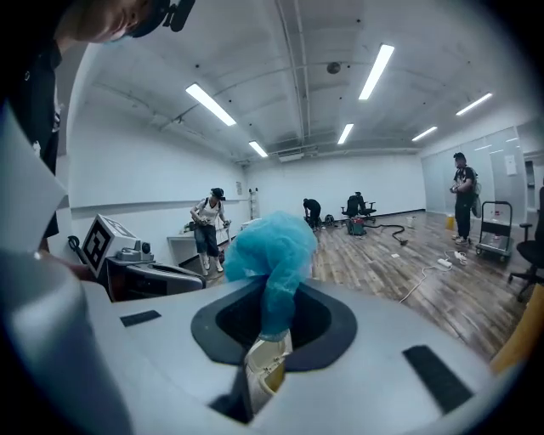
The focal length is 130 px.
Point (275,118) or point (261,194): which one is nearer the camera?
Point (275,118).
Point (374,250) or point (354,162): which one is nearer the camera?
Point (374,250).
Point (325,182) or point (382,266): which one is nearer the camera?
Point (382,266).
